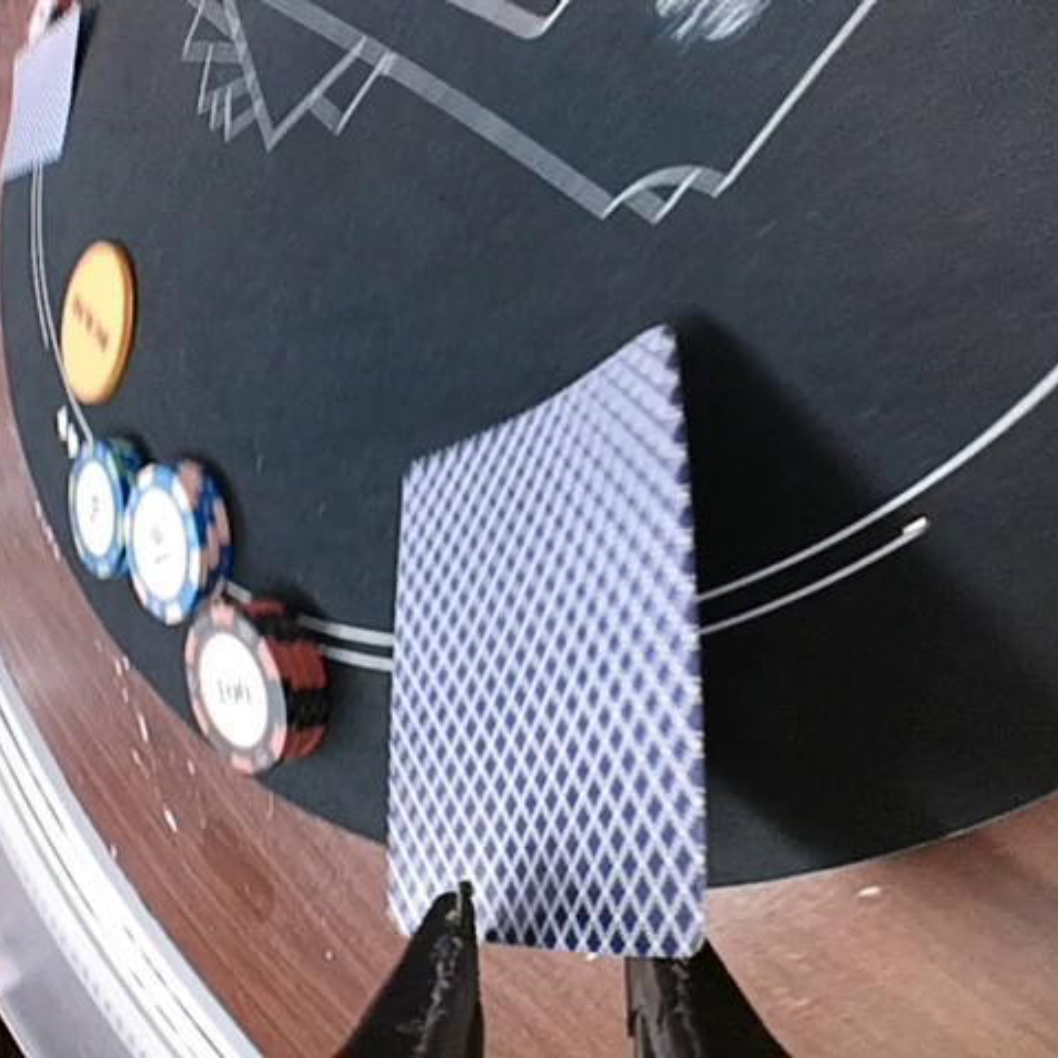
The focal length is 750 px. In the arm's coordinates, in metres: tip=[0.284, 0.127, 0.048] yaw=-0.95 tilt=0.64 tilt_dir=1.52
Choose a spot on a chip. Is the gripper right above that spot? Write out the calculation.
Chip: at (256, 677)
Going straight down, the gripper lands at: (556, 924)
Offset right in the picture ≈ -0.088 m
Offset up in the picture ≈ 0.019 m
Picture right, in the arm's axes = (cos(yaw), sin(yaw)) = (cos(-0.95), sin(-0.95)) = (0.582, -0.813)
Picture up, in the arm's axes = (-sin(yaw), cos(yaw)) = (0.813, 0.582)
Move = offset right · picture right + offset up · picture up = -0.088 · (0.582, -0.813) + 0.019 · (0.813, 0.582) = (-0.036, 0.083) m
Target = tip + move = (0.284, 0.127) + (-0.036, 0.083) = (0.248, 0.210) m
Distance to move = √((-0.036)² + 0.083²) = 0.090 m
Lined up (within 0.02 m)? 0.090 ≥ 0.02, so no
